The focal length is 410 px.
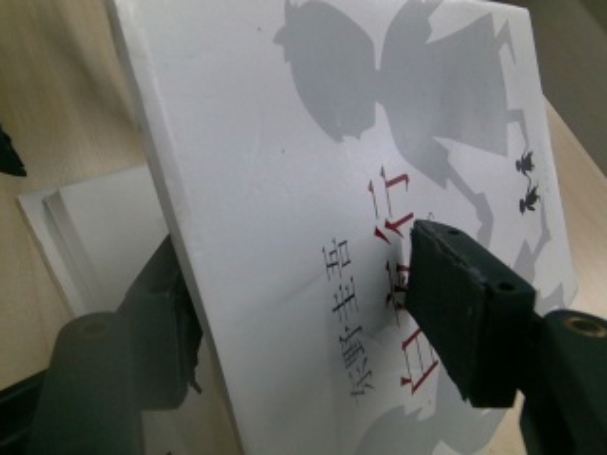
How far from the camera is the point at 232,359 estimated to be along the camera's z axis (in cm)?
7.4

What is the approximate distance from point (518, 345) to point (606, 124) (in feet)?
4.873

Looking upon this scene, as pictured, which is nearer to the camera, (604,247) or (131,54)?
(131,54)

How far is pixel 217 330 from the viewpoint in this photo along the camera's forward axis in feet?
0.235

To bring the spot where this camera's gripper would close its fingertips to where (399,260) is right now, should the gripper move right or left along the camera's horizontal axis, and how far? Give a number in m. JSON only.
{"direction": "right", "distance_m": 0.024}

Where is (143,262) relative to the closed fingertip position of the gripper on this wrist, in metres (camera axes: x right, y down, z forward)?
(-0.060, 0.006, 0.034)

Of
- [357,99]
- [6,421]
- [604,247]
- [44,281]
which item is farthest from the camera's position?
[604,247]

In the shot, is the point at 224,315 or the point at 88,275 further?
the point at 88,275

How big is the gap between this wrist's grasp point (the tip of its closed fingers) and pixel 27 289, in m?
0.089

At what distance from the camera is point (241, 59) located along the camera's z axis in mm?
75

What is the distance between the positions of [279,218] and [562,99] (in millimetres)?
1516

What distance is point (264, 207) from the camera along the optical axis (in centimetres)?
7.8

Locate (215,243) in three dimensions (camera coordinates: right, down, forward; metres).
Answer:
(-0.016, 0.003, 0.072)

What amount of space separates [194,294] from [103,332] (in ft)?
0.050

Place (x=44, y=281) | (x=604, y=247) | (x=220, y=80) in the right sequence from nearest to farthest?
(x=220, y=80)
(x=44, y=281)
(x=604, y=247)

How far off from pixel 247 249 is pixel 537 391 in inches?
2.15

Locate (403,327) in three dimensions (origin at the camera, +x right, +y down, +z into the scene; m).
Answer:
(0.026, 0.026, 0.111)

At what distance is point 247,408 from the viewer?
7.6 centimetres

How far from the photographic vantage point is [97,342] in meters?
0.060

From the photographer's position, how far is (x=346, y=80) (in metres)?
0.094

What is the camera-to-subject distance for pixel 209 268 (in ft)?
0.233

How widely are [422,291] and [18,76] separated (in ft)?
0.548

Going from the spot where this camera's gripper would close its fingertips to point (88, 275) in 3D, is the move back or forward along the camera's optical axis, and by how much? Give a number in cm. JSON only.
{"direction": "forward", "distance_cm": 2.1}

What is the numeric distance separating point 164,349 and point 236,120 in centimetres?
4.2

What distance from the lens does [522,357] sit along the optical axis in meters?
0.075

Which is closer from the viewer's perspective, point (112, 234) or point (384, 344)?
point (384, 344)

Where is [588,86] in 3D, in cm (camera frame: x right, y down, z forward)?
(83.2, -41.4, 125.5)
